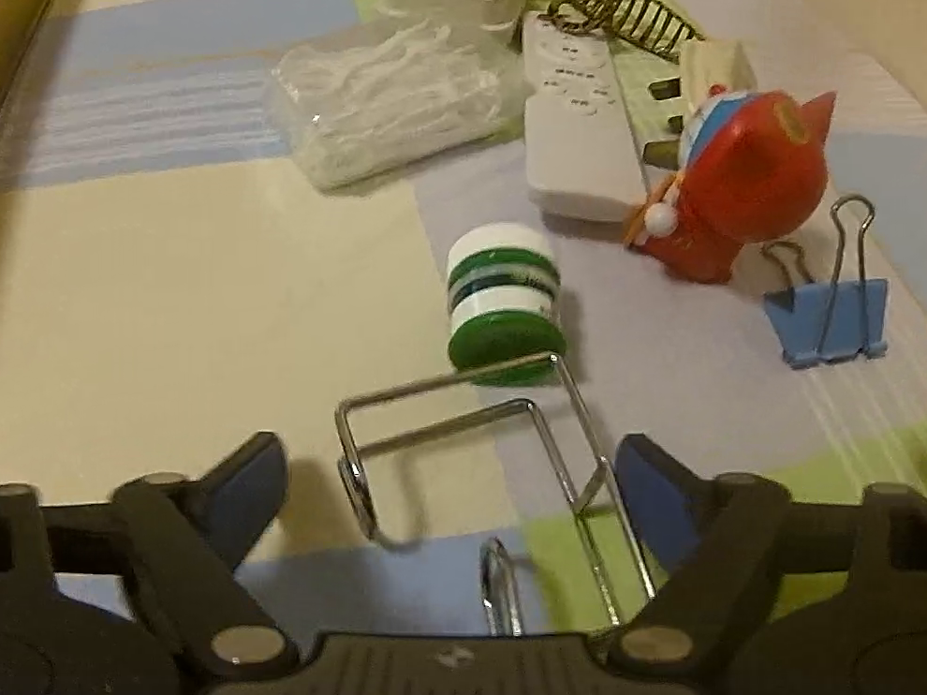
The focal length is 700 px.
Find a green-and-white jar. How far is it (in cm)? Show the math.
Position in the image: (501, 269)
Endpoints: (494, 224), (508, 359)
Span in the image = √((508 - 494)² + (359 - 224)²) = 136 px
Real span ≈ 3.6 cm
Depth = focal length × real span / span in the image = 700 × 3.6 / 136 = 18.5 cm
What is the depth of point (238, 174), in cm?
23.6
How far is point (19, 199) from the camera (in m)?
0.222
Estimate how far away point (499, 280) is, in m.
0.174
